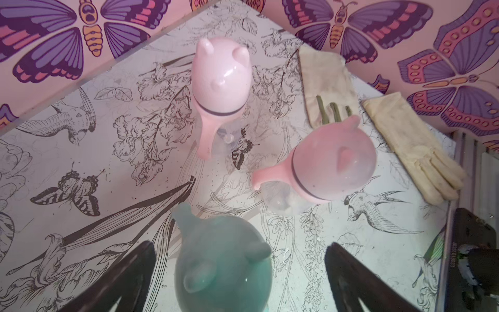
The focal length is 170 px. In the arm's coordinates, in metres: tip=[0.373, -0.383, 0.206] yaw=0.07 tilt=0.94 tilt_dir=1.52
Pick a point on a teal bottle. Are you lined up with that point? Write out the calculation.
Teal bottle: at (221, 265)
Spot straight below the gripper: (239, 251)
Gap right in the image ≈ -0.009 m
Gap up in the image ≈ -0.006 m
Image right, in the arm's axes = (cos(yaw), sin(yaw)) = (cos(0.07), sin(0.07)) = (0.998, 0.070)
Image up, in the arm's axes = (-sin(yaw), cos(yaw)) = (-0.070, 0.998)
Move = gap right * image right + gap up * image up = -0.009 * (0.998, 0.070) + (-0.006) * (-0.070, 0.998) = (-0.009, -0.007) m
Goal = tip + move = (0.373, -0.383) + (-0.009, -0.007) = (0.364, -0.390) m
Distance to move = sqrt((-0.009)^2 + (-0.007)^2) = 0.011 m
Lined up (within 0.02 m)? 0.011 < 0.02, so yes
